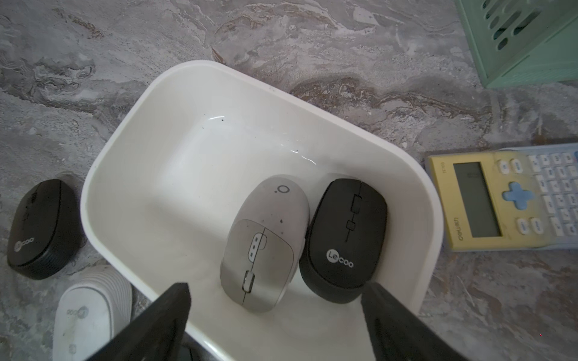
With respect to the fingers, the black Lecoo mouse at (x=344, y=241) is located on the right.
The lateral correction needed for the grey mouse at (x=265, y=244) is to the left.
The grey mouse at (x=265, y=244) has a depth from the camera of 6 inches.
